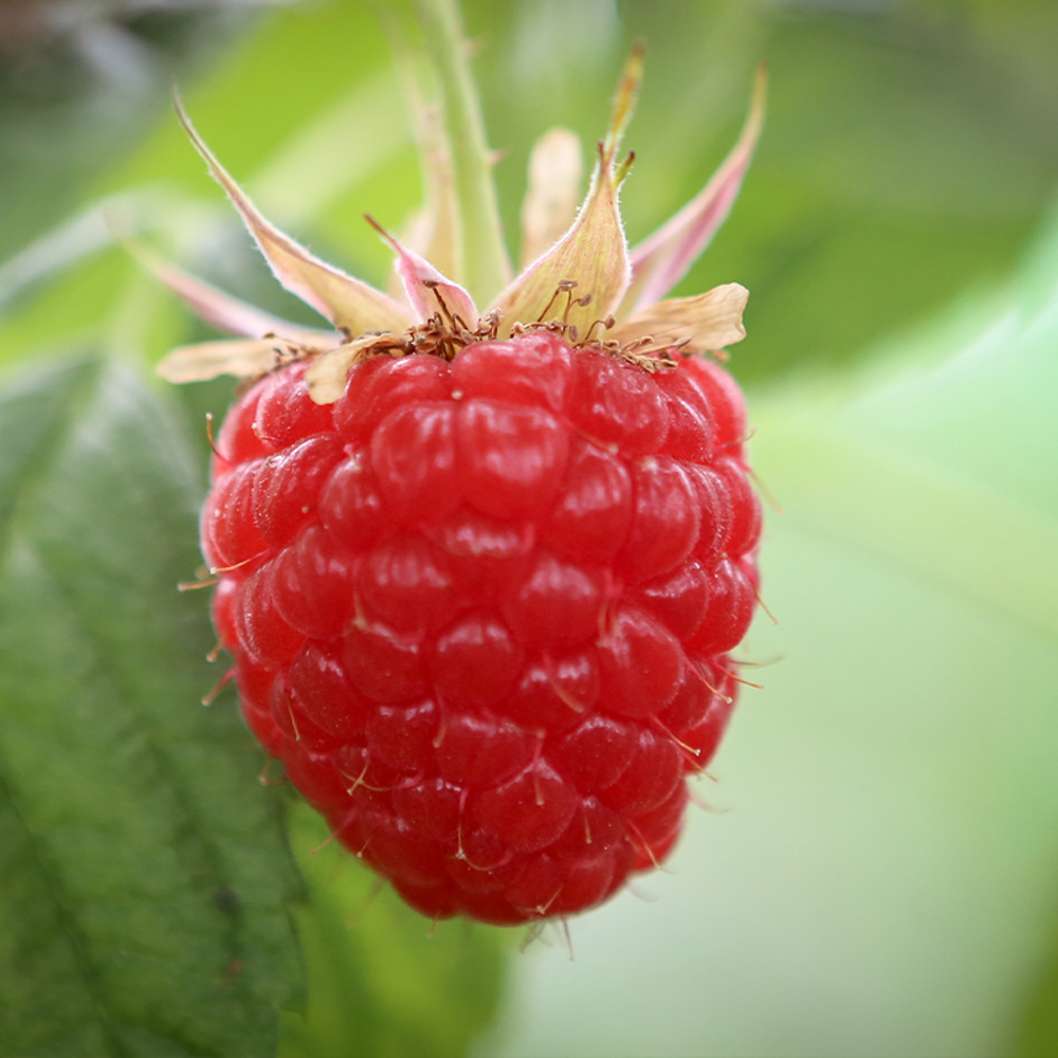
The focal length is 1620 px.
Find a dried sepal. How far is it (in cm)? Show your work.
Location: (585, 240)
Edge pixels: (543, 318), (642, 50)
Apparent size = sqrt((642 - 543)^2 + (318 - 50)^2) = 286 px
Real size: about 1.0 cm
Depth = focal length * real size / apparent size = 1620 * 1.0 / 286 = 5.7 cm
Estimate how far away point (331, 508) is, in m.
0.054
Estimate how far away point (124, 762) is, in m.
0.063
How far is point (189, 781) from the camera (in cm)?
6.3
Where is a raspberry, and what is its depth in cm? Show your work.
Location: (490, 532)
Edge pixels: (426, 5), (484, 919)
Apparent size = sqrt((484 - 426)^2 + (919 - 5)^2) = 916 px
Real size: about 3.2 cm
Depth = focal length * real size / apparent size = 1620 * 3.2 / 916 = 5.7 cm
